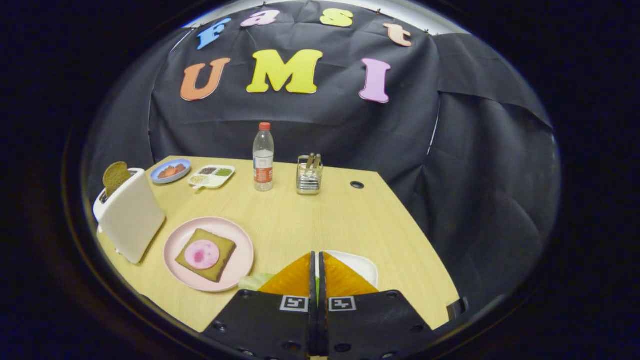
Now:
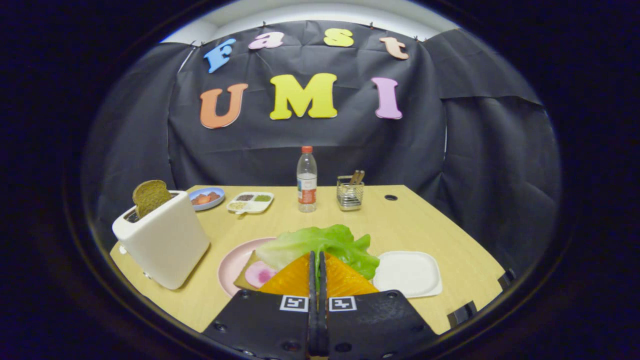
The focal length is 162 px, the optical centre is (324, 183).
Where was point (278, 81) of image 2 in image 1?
[260, 55]
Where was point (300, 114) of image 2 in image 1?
[277, 88]
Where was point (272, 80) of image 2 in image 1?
[254, 54]
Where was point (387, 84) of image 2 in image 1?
[378, 66]
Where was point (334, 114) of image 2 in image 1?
[313, 90]
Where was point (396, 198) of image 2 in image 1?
[362, 186]
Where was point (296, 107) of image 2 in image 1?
[274, 81]
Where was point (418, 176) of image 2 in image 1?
[397, 165]
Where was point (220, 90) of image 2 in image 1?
[203, 65]
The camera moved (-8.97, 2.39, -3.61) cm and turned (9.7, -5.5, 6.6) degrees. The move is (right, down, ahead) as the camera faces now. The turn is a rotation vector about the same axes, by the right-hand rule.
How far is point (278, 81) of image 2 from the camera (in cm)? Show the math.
Match in image 1: (260, 55)
Lens distortion: too large to triangulate
Estimated depth ≈ 67.8 cm
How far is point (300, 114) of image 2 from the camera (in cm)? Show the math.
Match in image 1: (277, 88)
Lens distortion: too large to triangulate
Estimated depth ≈ 76.2 cm
